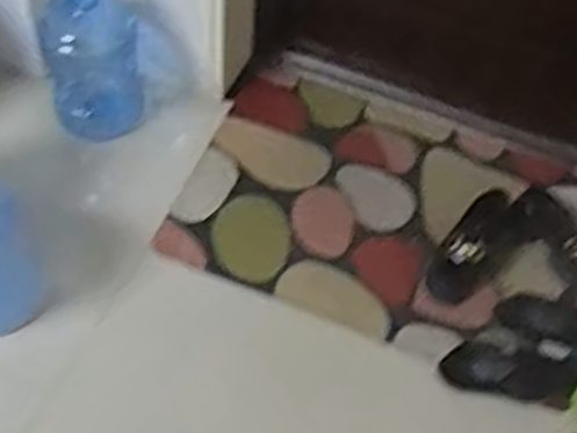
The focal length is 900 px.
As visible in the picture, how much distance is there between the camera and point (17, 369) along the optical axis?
5.229 ft

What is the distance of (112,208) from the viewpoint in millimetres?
1991

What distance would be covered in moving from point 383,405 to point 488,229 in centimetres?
43.7

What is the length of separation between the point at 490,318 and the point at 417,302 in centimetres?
13.5

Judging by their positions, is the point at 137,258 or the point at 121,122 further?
the point at 121,122

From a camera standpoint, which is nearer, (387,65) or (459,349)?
(459,349)

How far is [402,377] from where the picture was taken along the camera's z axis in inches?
64.71

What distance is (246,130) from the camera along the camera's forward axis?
1897 millimetres

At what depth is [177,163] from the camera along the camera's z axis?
2.044 meters

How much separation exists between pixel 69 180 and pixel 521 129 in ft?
3.151

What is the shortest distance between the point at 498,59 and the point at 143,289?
87.0 centimetres

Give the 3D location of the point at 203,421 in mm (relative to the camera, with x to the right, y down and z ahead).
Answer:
(-164, 398, 1724)

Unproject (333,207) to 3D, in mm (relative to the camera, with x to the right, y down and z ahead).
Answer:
(87, -17, 1780)

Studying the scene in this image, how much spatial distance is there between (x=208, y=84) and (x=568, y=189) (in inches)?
30.94

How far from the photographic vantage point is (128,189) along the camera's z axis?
1.999 meters

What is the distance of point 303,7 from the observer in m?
1.956

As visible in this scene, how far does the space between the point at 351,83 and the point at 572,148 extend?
47.3cm

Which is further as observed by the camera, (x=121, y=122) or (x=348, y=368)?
(x=121, y=122)

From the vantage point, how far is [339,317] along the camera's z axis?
66.16 inches

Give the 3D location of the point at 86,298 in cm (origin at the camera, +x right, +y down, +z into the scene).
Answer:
(-37.8, 15.4, 166.2)

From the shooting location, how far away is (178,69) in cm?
195.2
